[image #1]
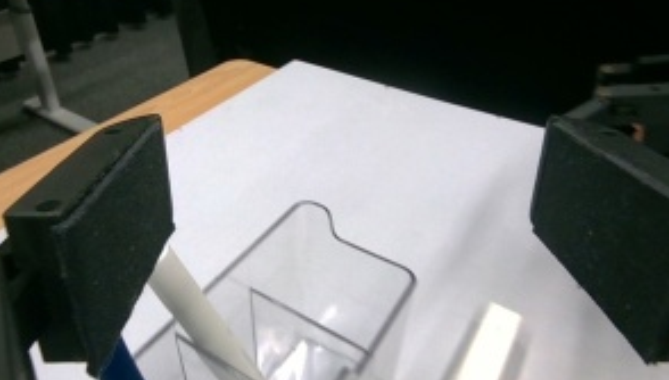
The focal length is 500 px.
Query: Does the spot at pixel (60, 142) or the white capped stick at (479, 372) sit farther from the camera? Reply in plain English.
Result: Of the spot at pixel (60, 142) and the white capped stick at (479, 372), the camera is farther from the spot at pixel (60, 142).
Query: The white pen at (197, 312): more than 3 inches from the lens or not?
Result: yes
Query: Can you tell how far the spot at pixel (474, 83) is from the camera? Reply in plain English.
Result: The spot at pixel (474, 83) has a depth from the camera of 28.9 inches.
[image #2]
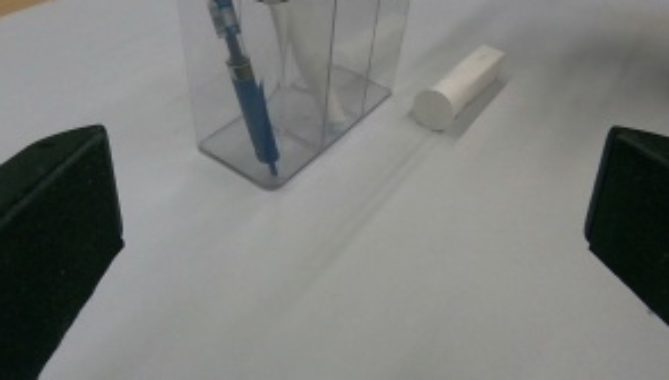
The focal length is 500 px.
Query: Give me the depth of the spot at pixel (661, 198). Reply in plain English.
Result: The spot at pixel (661, 198) has a depth from the camera of 3.1 inches.
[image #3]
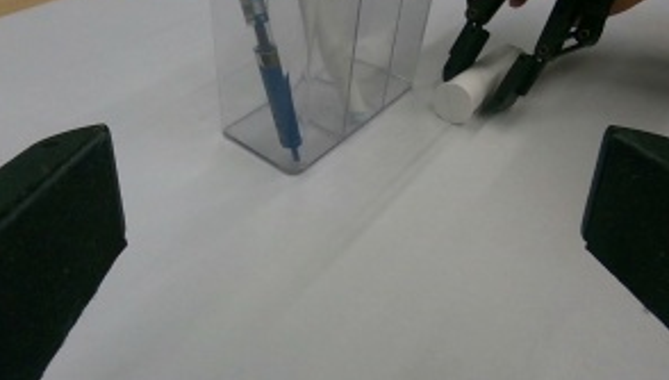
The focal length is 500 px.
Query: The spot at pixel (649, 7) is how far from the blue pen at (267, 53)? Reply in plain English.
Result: The real-world distance between the blue pen at (267, 53) and the spot at pixel (649, 7) is approximately 16.5 inches.
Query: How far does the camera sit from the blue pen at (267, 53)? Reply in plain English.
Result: The blue pen at (267, 53) is at a depth of 8.9 inches.
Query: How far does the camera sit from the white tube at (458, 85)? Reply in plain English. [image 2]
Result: The z-distance from the camera to the white tube at (458, 85) is 11.8 inches.
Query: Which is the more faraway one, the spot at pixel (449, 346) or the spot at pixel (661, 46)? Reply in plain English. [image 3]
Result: From the camera's viewpoint, the farther of the spot at pixel (449, 346) and the spot at pixel (661, 46) is the spot at pixel (661, 46).
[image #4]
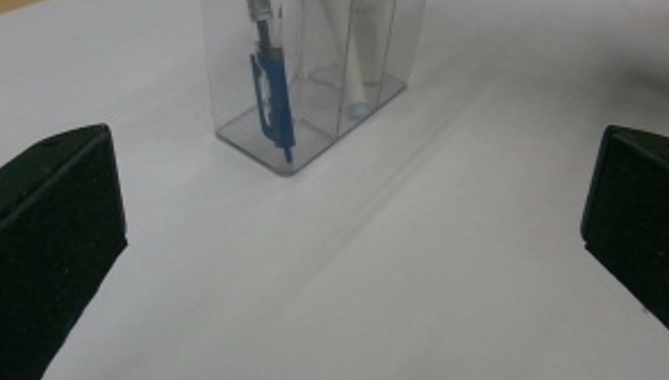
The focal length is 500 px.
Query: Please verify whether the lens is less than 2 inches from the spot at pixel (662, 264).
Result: no
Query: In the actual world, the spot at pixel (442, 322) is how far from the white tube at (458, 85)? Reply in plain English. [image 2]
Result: Taking depth into account, the spot at pixel (442, 322) and the white tube at (458, 85) are 6.0 inches apart.
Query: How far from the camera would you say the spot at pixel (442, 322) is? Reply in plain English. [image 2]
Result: From the lens, the spot at pixel (442, 322) is about 8.3 inches away.
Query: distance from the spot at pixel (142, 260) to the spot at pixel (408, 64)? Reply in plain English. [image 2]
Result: The spot at pixel (142, 260) and the spot at pixel (408, 64) sit about 9.2 inches from each other.
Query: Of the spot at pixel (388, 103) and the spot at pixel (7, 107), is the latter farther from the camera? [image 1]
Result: yes
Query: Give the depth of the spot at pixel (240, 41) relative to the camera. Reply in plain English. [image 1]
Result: Measured from the camera, the spot at pixel (240, 41) is 46.2 inches away.
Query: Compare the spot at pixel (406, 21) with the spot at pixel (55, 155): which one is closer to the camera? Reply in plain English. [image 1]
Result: Out of the spot at pixel (406, 21) and the spot at pixel (55, 155), closest to the camera is the spot at pixel (55, 155).
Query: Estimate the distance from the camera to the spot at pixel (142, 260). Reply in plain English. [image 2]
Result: By my estimate, the spot at pixel (142, 260) is 8.6 inches from the camera.
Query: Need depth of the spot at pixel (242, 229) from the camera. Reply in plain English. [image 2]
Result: Seen from the camera, the spot at pixel (242, 229) lies at a depth of 9.3 inches.
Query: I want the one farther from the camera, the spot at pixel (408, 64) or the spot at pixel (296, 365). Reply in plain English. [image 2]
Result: Depth comparison of the spot at pixel (408, 64) and the spot at pixel (296, 365): the farther is the spot at pixel (408, 64).
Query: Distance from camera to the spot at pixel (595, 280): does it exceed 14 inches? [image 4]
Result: no
